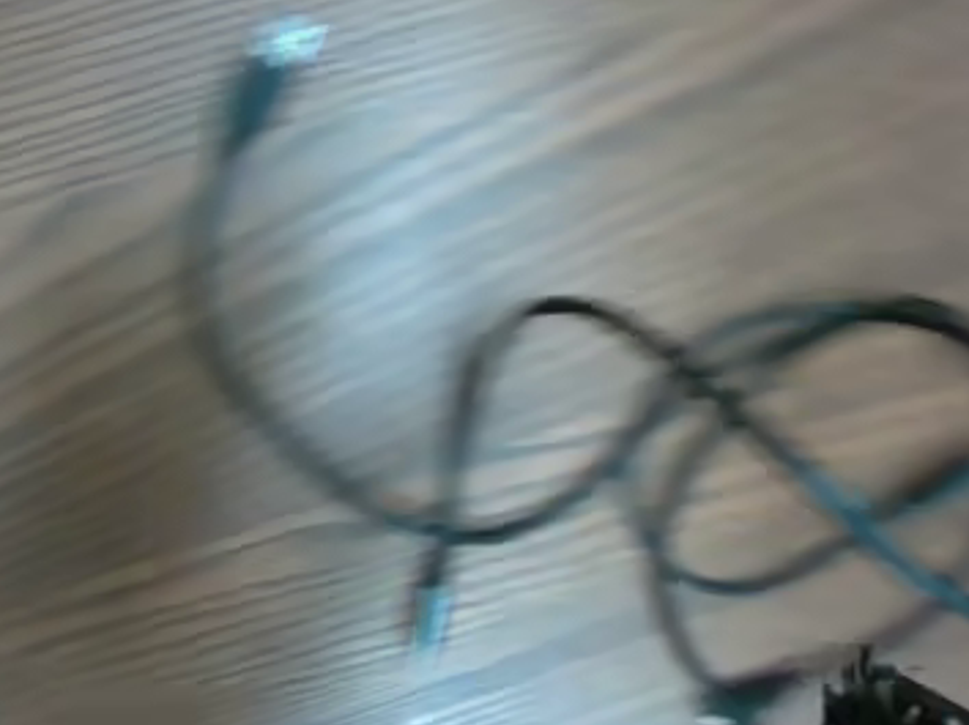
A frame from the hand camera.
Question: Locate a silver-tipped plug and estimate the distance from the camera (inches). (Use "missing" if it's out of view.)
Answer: (280,47), 11.1 in

